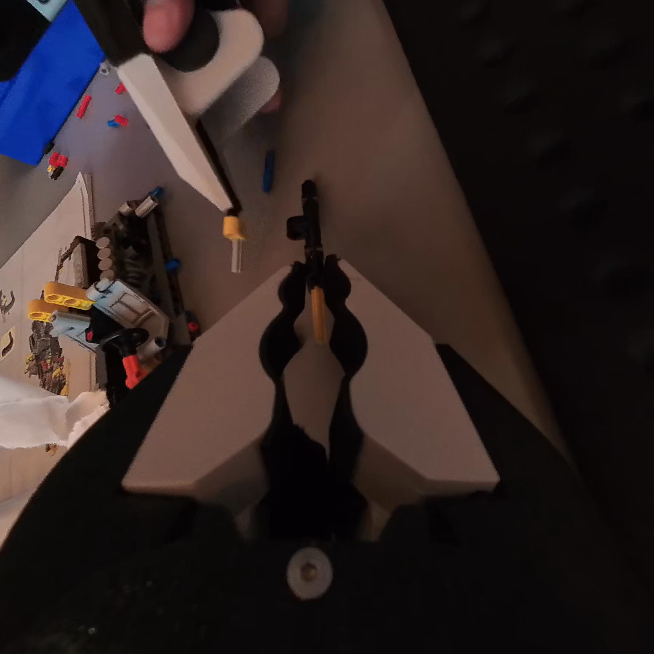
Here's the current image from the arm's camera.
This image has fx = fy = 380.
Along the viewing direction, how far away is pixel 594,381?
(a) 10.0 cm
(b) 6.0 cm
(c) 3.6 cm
(a)
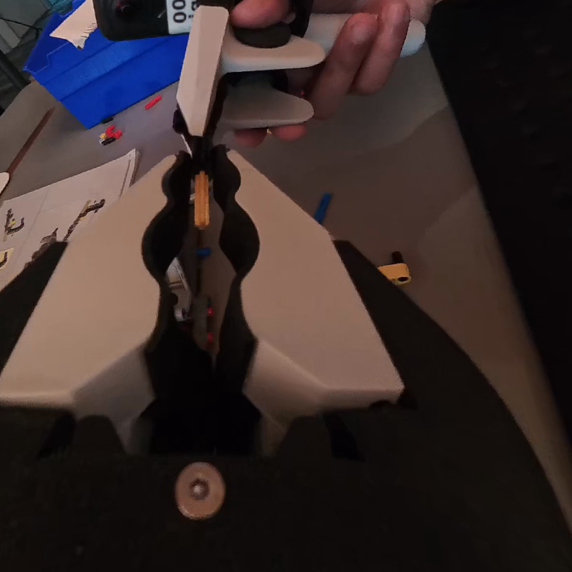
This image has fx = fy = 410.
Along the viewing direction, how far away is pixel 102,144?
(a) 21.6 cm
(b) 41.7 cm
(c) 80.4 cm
(b)
